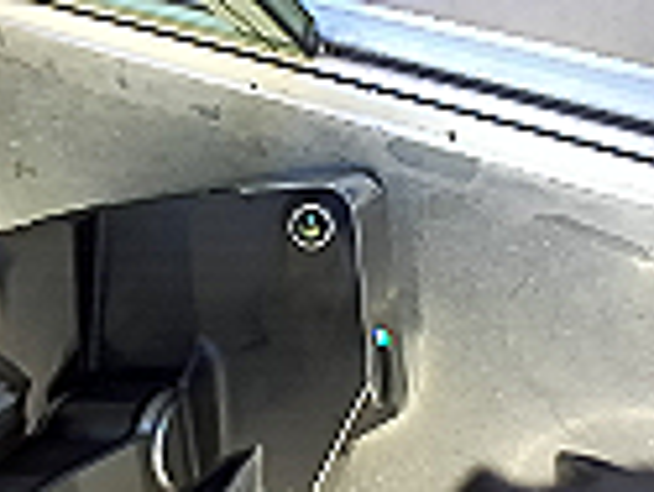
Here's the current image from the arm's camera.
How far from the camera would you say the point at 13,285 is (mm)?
727mm
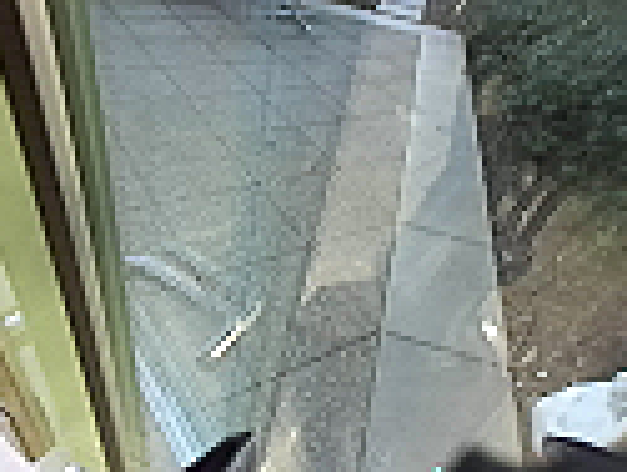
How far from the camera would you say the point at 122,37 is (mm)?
317mm
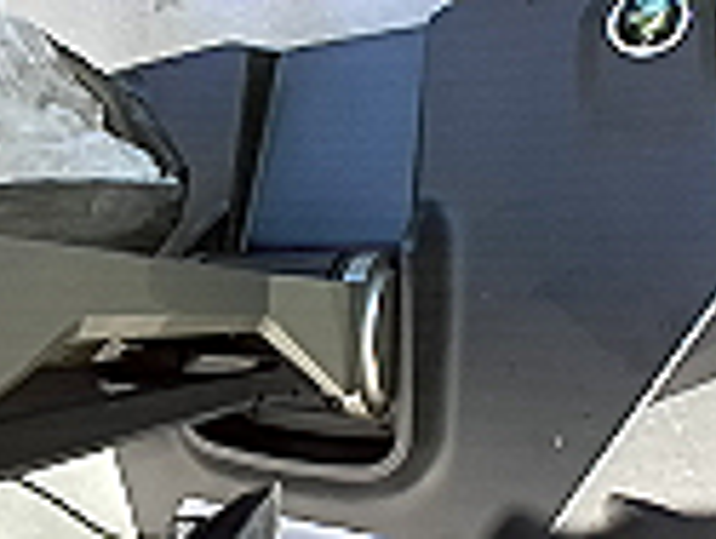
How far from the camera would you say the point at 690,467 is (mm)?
586mm
